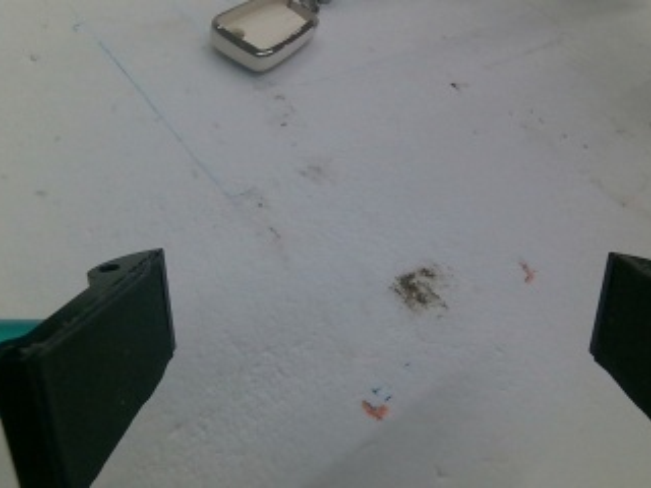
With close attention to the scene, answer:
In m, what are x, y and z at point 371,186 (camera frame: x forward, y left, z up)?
(0.213, -0.022, 0.028)

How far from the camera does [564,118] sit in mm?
280

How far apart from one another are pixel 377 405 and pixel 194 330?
6.9 centimetres

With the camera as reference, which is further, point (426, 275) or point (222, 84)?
point (222, 84)

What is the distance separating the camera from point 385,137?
0.236 metres

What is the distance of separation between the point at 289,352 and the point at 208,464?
0.142 feet

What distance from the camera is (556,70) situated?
1.039 feet

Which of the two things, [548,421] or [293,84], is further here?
[293,84]

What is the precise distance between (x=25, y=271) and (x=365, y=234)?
5.12 inches

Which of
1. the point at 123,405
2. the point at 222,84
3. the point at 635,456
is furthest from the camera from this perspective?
the point at 222,84

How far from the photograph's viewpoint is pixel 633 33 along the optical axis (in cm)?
38.6

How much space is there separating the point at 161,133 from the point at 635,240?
0.805ft

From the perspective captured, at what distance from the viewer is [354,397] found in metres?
0.153

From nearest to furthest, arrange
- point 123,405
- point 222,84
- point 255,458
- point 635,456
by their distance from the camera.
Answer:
point 123,405 < point 255,458 < point 635,456 < point 222,84

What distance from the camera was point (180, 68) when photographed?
9.40 inches

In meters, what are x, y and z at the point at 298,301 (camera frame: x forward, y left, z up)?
(0.170, 0.010, -0.022)

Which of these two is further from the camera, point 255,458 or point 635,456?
point 635,456

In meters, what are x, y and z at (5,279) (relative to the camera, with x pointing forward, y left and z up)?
(0.156, 0.111, -0.012)

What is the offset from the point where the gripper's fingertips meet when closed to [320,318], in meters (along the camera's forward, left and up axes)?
(0.055, 0.015, -0.021)

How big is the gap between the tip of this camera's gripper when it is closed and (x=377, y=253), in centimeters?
7.8

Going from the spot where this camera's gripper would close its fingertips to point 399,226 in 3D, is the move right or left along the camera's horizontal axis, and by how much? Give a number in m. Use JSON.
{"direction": "right", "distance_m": 0.021}

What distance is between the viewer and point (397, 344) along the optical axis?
167mm

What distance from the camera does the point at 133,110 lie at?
214 millimetres

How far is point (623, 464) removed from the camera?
0.509 ft

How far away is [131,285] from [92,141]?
149mm

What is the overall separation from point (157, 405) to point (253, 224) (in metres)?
0.079

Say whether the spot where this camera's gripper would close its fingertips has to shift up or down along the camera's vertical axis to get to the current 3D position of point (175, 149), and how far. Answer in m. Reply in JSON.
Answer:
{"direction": "up", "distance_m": 0.051}
